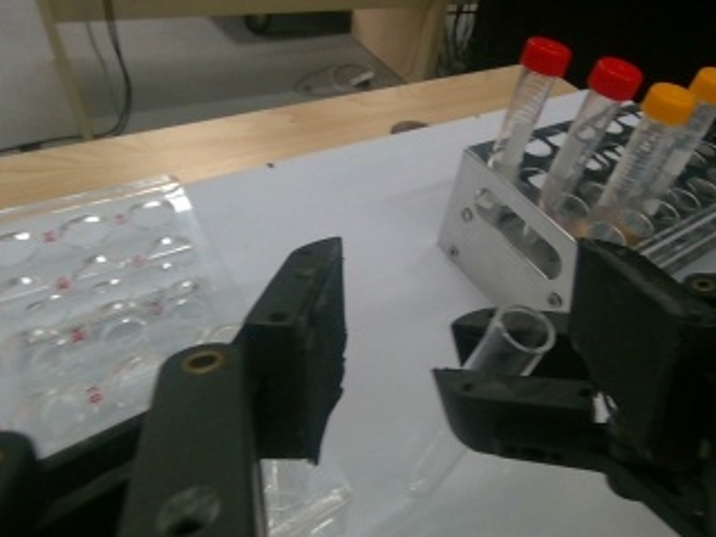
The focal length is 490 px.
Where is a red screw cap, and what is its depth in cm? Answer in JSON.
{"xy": [547, 54], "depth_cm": 22.0}
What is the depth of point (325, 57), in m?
2.025
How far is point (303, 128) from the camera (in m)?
0.420
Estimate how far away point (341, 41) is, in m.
2.160
